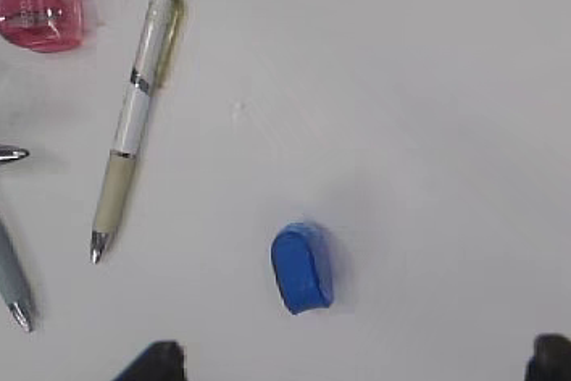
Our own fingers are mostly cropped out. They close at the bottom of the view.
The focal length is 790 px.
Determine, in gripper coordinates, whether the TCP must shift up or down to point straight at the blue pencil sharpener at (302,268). Down.
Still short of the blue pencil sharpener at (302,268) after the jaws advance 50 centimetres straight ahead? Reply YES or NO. NO
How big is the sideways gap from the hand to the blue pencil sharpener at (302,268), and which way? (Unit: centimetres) 1.7 centimetres left.
